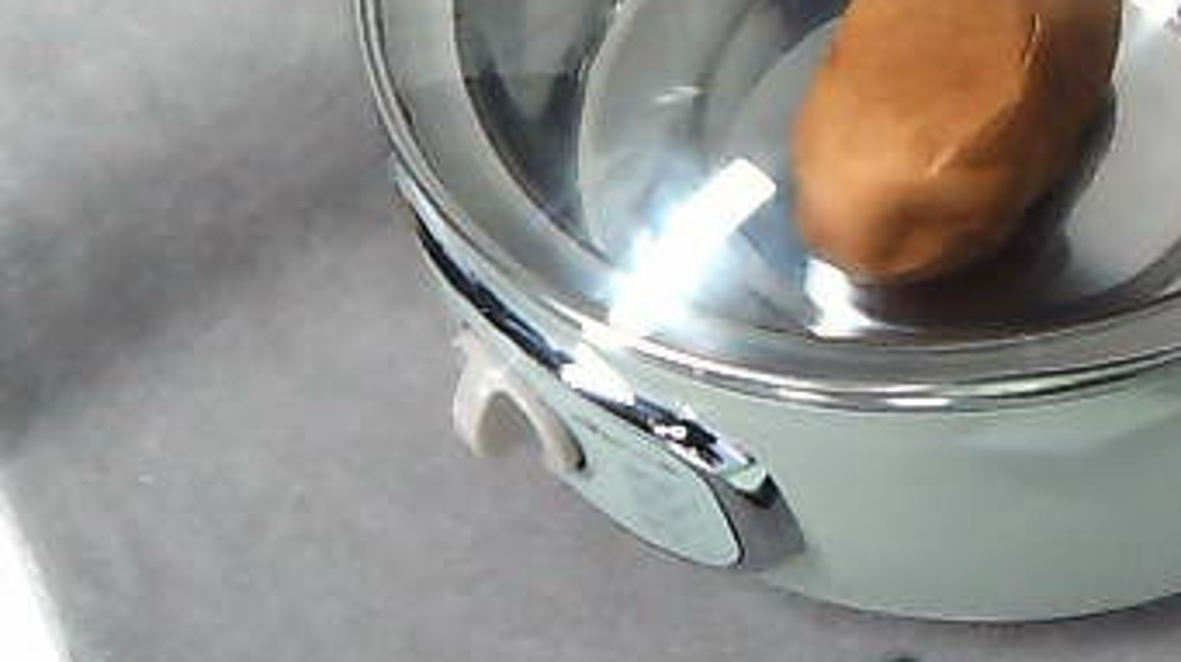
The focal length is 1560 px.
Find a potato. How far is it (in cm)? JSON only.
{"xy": [957, 91], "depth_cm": 32.0}
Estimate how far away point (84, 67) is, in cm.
54.9
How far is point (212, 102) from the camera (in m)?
0.523
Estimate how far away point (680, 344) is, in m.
0.278
